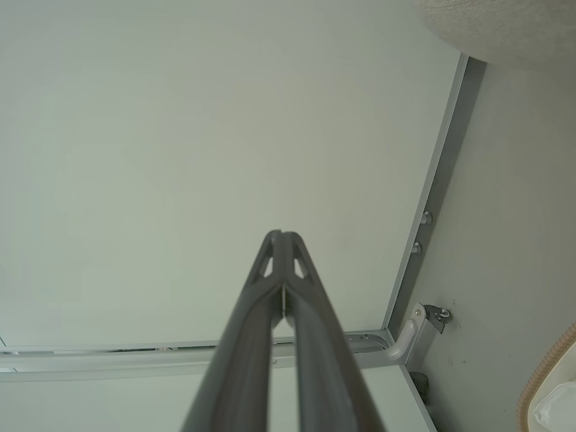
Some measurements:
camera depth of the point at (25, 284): 711 millimeters
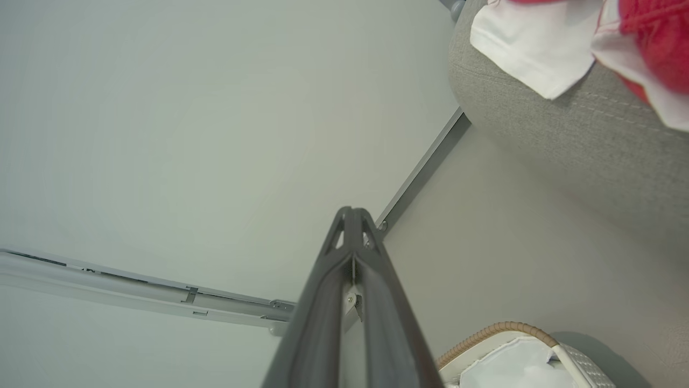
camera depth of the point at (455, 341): 538 millimeters
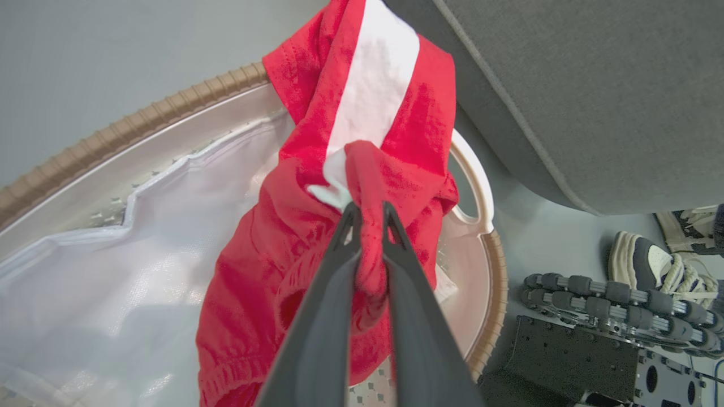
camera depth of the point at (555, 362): 297 millimeters
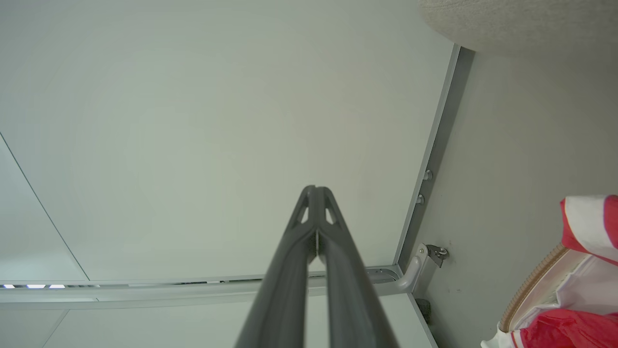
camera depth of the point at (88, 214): 703 millimeters
